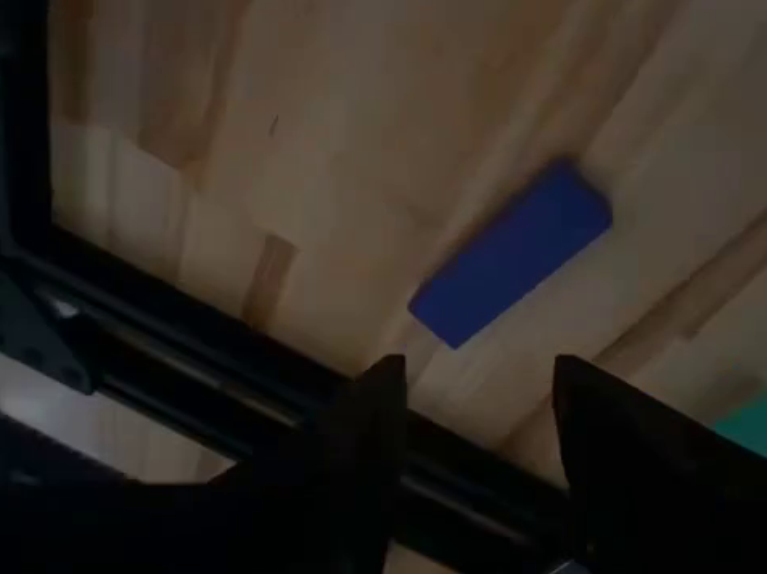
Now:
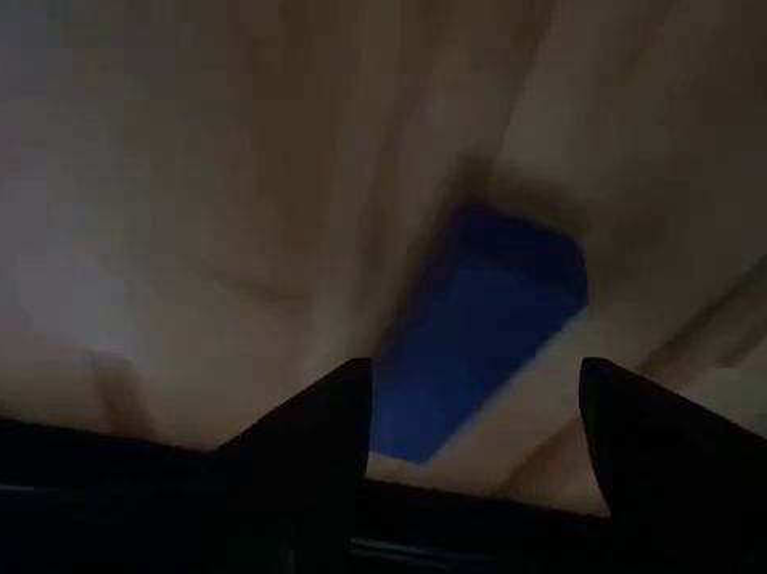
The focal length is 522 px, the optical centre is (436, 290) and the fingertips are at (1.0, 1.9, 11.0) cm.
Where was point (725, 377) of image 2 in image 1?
[686, 347]
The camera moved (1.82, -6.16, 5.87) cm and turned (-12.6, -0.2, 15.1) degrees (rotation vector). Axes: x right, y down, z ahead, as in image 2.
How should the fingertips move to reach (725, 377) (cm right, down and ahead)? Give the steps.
Match in image 1: (686, 347)
Lens distortion: small
Without the rotation = (686, 347) rotated by (12.6, 0.2, -15.1) degrees = (683, 164)
Shift in y = 164 − 377 = -213 px
Pixels from centre = 164 − 290 = -126 px
Depth = (focal length × move down − pixels from centre × move ahead) ÷ shift = (522 × (-6.16) − (-126) × 5.87) ÷ (-213) = (-3215.52 − (-739.62)) ÷ (-213) = -2475.9 ÷ (-213) = 11.6 cm
Right of the camera = (x − centre x) × depth ÷ focal length = (725 − 436) × 11.6 ÷ 522 = 6.4 cm
Down from the camera = (y − centre y) × depth ÷ focal length = (377 − 290) × 11.6 ÷ 522 = 1.9 cm
From the fingertips = (right, down, depth) − fingertips = (6.4, 1.9, 11.6) − (1.0, 1.9, 11.0) = (5.4, 0.0, 0.6) cm
Would the fingertips close on that exact spot? no
